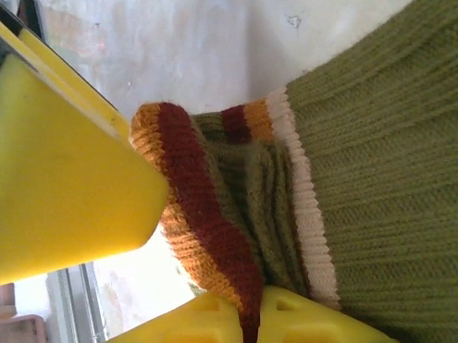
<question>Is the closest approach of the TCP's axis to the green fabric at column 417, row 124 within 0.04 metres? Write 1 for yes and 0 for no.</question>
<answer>0</answer>
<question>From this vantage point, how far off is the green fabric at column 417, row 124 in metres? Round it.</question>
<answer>Around 0.07 metres.</answer>
